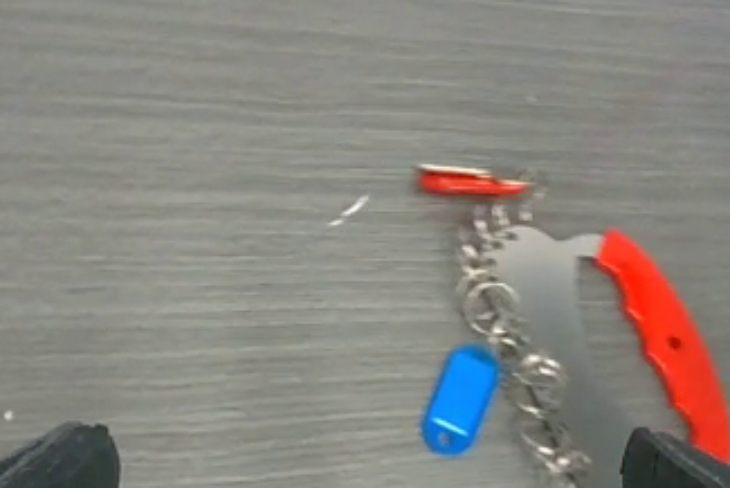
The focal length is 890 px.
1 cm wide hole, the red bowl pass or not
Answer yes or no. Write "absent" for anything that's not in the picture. absent
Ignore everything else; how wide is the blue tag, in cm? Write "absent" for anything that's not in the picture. 2.5
